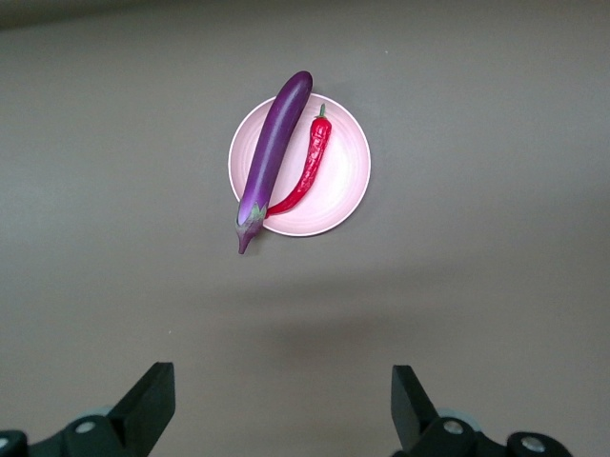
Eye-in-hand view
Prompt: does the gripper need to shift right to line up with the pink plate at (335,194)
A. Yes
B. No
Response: A. Yes

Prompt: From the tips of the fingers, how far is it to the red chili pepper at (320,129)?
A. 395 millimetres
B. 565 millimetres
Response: A. 395 millimetres

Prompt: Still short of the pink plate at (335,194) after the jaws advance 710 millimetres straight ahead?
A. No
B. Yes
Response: A. No

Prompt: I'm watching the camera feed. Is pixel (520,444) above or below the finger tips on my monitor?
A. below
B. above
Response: A. below

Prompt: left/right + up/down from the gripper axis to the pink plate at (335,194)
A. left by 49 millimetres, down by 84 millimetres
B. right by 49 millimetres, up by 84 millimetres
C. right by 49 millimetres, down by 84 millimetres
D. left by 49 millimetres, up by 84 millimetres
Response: B. right by 49 millimetres, up by 84 millimetres

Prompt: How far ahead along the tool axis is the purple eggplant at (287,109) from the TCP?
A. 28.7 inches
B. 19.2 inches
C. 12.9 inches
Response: C. 12.9 inches

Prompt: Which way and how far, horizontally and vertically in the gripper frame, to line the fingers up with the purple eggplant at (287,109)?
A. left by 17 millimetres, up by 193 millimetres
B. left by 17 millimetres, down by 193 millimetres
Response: A. left by 17 millimetres, up by 193 millimetres

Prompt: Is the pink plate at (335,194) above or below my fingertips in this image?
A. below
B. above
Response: B. above

